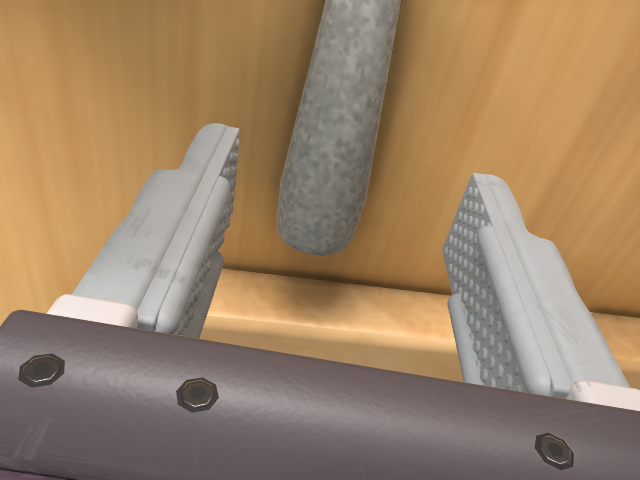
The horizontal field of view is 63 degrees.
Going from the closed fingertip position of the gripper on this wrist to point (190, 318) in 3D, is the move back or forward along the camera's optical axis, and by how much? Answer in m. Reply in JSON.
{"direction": "back", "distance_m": 0.040}

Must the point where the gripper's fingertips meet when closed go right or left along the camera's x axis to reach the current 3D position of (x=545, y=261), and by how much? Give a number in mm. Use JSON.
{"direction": "right", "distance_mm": 41}

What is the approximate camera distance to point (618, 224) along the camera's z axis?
26.6 centimetres

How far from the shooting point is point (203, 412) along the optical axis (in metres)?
0.059

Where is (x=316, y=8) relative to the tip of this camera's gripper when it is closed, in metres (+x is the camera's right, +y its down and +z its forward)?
(-0.009, -0.072, 0.043)

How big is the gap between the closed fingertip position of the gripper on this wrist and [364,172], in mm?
59

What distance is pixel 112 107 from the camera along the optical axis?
22.0 centimetres

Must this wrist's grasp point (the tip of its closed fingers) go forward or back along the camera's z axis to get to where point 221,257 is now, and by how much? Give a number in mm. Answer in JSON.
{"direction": "back", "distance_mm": 19}

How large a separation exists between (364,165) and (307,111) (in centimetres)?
3.1

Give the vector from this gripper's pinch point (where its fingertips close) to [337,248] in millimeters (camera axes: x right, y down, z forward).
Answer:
(0, 18, 74)

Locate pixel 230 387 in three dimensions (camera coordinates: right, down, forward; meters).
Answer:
(-0.011, 0.018, 0.062)

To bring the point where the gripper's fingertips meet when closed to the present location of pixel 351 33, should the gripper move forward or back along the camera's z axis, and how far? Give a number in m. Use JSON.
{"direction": "forward", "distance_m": 0.023}

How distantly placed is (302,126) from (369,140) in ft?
0.086

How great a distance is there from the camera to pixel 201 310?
0.117 m

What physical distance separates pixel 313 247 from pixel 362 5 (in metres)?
0.096

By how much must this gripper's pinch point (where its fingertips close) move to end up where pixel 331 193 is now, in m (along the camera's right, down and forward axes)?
(-0.003, -0.004, 0.054)

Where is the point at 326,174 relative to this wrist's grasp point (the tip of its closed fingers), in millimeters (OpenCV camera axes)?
(-6, -11, 50)

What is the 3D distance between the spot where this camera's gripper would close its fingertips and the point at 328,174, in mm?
51

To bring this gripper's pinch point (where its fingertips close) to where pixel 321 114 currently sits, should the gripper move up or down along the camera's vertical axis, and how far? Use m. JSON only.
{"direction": "up", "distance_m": 0.032}

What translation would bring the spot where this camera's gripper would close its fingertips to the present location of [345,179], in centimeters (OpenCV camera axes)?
(0.2, -1.0, 5.2)
